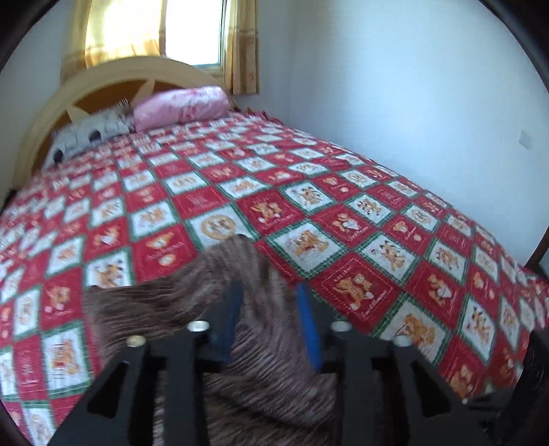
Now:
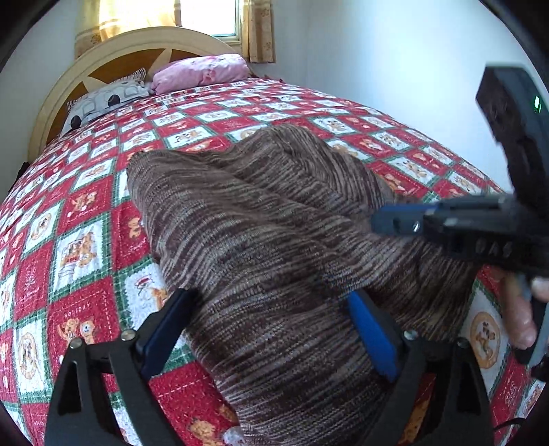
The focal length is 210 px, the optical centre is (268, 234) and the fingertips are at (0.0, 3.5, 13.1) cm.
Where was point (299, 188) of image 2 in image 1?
[235, 344]
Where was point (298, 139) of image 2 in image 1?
[242, 268]
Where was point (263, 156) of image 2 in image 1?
[202, 301]
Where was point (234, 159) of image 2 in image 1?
[175, 298]
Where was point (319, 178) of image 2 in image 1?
[255, 331]
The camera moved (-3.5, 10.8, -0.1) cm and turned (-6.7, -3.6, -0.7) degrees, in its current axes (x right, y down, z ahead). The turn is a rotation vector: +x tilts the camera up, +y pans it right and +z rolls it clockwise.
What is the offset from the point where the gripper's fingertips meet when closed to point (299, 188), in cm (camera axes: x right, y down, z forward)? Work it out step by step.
In image 1: (235, 344)
Lens distortion: too large to triangulate
Estimated depth ≈ 16.2 cm
Right of the camera = (x − centre x) × depth / focal length = (299 − 268) × 16.2 / 210 = 2.4 cm
Down from the camera = (y − centre y) × depth / focal length = (188 − 234) × 16.2 / 210 = -3.5 cm
From the fingertips = (right, down, depth) − fingertips = (2.4, -3.5, 16.2) − (0.0, 3.5, 13.1) = (2.4, -7.0, 3.1) cm
Would the fingertips close on that exact spot? no
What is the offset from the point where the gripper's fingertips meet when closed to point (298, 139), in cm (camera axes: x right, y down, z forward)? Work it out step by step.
In image 1: (242, 268)
Lens distortion: too large to triangulate
Estimated depth ≈ 19.4 cm
Right of the camera ≈ 3.0 cm
Down from the camera ≈ -9.5 cm
From the fingertips = (right, down, depth) − fingertips = (3.0, -9.5, 19.4) − (0.0, 3.5, 13.1) = (3.0, -13.0, 6.3) cm
Would the fingertips close on that exact spot? no
